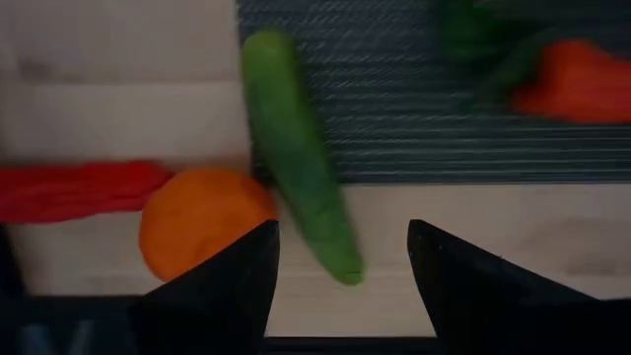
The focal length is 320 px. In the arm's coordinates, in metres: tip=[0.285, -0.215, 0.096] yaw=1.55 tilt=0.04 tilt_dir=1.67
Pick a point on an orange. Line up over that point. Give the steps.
Orange: at (197, 217)
Spot straight below the gripper: (330, 168)
Gap right in the image ≈ -0.071 m
Gap up in the image ≈ -0.017 m
Image right, in the arm's axes = (cos(yaw), sin(yaw)) = (cos(1.55), sin(1.55)) = (0.021, 1.000)
Image up, in the arm's axes = (-sin(yaw), cos(yaw)) = (-1.000, 0.021)
Move = gap right × image right + gap up × image up = -0.071 × (0.021, 1.000) + (-0.017) × (-1.000, 0.021) = (0.016, -0.071) m
Goal = tip + move = (0.285, -0.215) + (0.016, -0.071) = (0.301, -0.286) m
Length of the move = √(0.016² + (-0.071)²) = 0.073 m
Already lined up (within 0.02 m)? 0.073 ≥ 0.02, so no
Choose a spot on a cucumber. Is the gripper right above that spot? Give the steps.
Cucumber: at (295, 157)
Spot straight below the gripper: (330, 168)
Gap right in the image ≈ -0.019 m
Gap up in the image ≈ 0.008 m
Image right, in the arm's axes = (cos(yaw), sin(yaw)) = (cos(1.55), sin(1.55)) = (0.021, 1.000)
Image up, in the arm's axes = (-sin(yaw), cos(yaw)) = (-1.000, 0.021)
Move = gap right × image right + gap up × image up = -0.019 × (0.021, 1.000) + 0.008 × (-1.000, 0.021) = (-0.008, -0.019) m
Goal = tip + move = (0.285, -0.215) + (-0.008, -0.019) = (0.277, -0.234) m
Length of the move = √((-0.008)² + (-0.019)²) = 0.021 m
Lined up (within 0.02 m)? 0.021 ≥ 0.02, so no
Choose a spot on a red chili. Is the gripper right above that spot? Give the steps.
Red chili: at (68, 187)
Spot straight below the gripper: (330, 168)
Gap right in the image ≈ -0.156 m
Gap up in the image ≈ -0.011 m
Image right, in the arm's axes = (cos(yaw), sin(yaw)) = (cos(1.55), sin(1.55)) = (0.021, 1.000)
Image up, in the arm's axes = (-sin(yaw), cos(yaw)) = (-1.000, 0.021)
Move = gap right × image right + gap up × image up = -0.156 × (0.021, 1.000) + (-0.011) × (-1.000, 0.021) = (0.008, -0.156) m
Goal = tip + move = (0.285, -0.215) + (0.008, -0.156) = (0.293, -0.371) m
Length of the move = √(0.008² + (-0.156)²) = 0.156 m
Lined up (within 0.02 m)? 0.156 ≥ 0.02, so no
